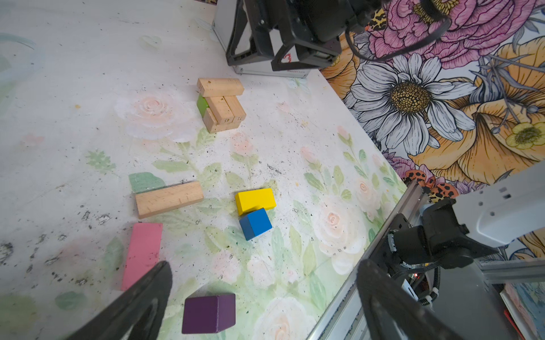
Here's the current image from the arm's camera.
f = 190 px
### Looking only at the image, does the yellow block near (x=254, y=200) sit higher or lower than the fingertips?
Higher.

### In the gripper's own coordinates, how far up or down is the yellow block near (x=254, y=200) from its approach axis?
3.5 inches down.

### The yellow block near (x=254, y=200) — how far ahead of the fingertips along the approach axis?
About 6.9 inches.

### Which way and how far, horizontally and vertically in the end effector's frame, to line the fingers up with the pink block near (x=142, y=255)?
5.0 inches left, 3.2 inches down.

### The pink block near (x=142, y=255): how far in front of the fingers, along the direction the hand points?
About 3.1 inches.

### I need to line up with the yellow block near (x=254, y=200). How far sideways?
0.6 inches left.

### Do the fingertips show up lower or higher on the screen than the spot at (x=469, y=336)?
Higher.

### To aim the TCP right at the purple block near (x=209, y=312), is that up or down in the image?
Down.

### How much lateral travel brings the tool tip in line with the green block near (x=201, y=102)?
4.2 inches left.

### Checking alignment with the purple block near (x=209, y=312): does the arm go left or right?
Left.

